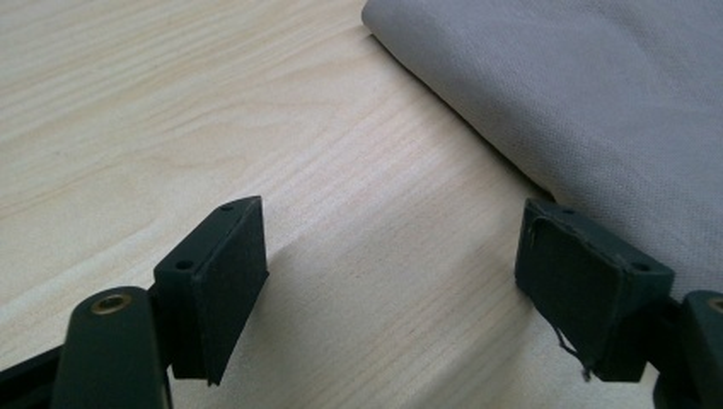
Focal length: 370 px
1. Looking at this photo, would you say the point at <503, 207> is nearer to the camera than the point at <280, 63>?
Yes
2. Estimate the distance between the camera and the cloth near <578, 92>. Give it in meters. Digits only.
0.108
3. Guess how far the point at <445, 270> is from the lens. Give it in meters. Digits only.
0.105
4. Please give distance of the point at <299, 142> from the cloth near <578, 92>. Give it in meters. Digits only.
0.088
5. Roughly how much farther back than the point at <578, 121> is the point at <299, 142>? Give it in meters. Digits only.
0.025
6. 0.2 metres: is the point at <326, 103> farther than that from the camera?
No
